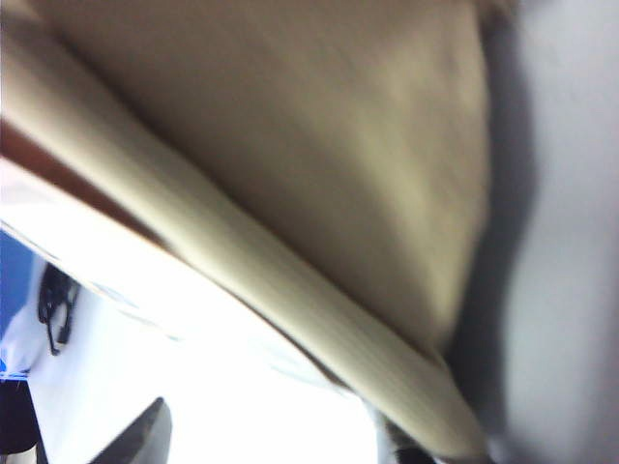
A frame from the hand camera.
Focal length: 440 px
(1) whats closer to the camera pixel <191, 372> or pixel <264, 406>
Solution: Pixel <264, 406>
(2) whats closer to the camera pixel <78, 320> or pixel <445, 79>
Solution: Pixel <445, 79>
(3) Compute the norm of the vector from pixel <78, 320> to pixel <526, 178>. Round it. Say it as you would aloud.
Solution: Forty-four centimetres
